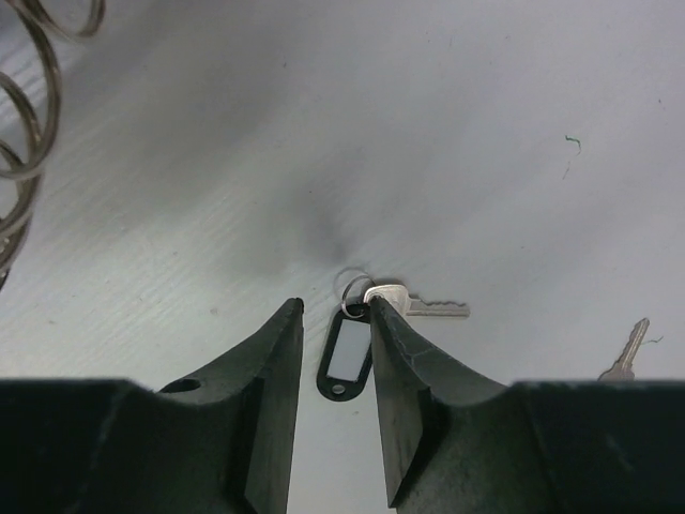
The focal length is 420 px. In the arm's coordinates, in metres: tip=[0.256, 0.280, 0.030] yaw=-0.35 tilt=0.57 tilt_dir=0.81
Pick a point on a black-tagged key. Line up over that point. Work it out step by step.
Black-tagged key: at (345, 359)
Going straight down, the gripper lands at: (326, 285)
Gap right in the picture ≈ 0.008 m
Gap up in the picture ≈ -0.036 m
Picture right, in the arm's axes = (cos(yaw), sin(yaw)) = (cos(-0.35), sin(-0.35)) = (0.939, -0.343)
Picture up, in the arm's axes = (-sin(yaw), cos(yaw)) = (0.343, 0.939)
Move = gap right · picture right + gap up · picture up = 0.008 · (0.939, -0.343) + (-0.036) · (0.343, 0.939) = (-0.005, -0.037) m
Target = tip + move = (0.256, 0.280) + (-0.005, -0.037) = (0.251, 0.243) m
Distance to move = √((-0.005)² + (-0.037)²) = 0.037 m
Lined up before the move (within 0.02 m)? 0.037 ≥ 0.02, so no
